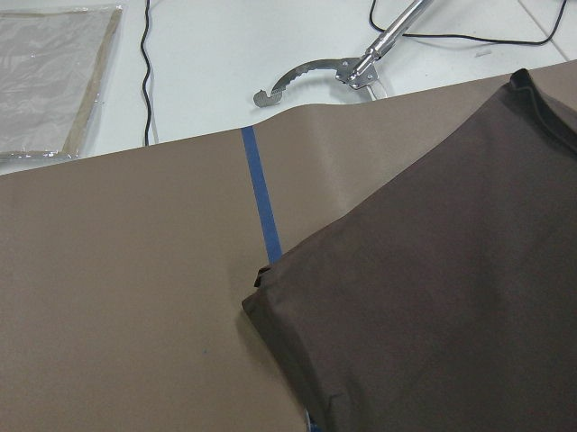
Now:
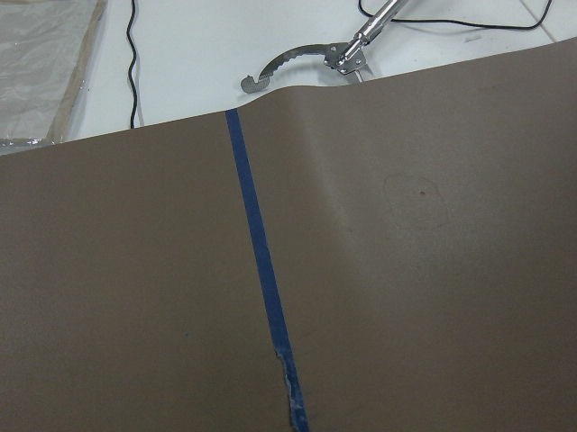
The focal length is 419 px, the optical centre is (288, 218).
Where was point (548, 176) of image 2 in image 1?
[562, 197]
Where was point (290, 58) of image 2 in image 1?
[302, 73]
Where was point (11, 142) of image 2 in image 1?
[27, 155]
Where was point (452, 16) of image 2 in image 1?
[462, 31]
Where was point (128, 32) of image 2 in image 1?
[142, 46]
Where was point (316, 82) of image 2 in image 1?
[328, 97]
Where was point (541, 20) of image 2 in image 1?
[551, 35]
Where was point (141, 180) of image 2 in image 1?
[159, 197]
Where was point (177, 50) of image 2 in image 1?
[190, 64]
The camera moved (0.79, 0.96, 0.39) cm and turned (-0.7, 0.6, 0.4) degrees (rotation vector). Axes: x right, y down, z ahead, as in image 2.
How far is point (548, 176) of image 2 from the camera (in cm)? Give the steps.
In image 1: (562, 197)
Lens distortion: small
With the camera's turn undone = (562, 197) rotated by (0.7, -0.6, -0.4) degrees = (556, 190)
Disparity in y = 190 − 176 = 14 px
Pixels from centre = 190 − 218 = -28 px
Depth = (focal length × move down − pixels from centre × move ahead) / disparity = (419 × 0.96 − (-28) × 0.39) / 14 = (402.24 − (-10.92)) / 14 = 413.16 / 14 = 29.5 cm
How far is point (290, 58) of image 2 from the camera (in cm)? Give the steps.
In image 1: (302, 73)
Lens distortion: small
With the camera's turn undone = (302, 73) rotated by (0.7, -0.6, -0.4) degrees = (297, 67)
Disparity in y = 67 − 58 = 9 px, too small to triangulate
Depth ≈ 49.9 cm
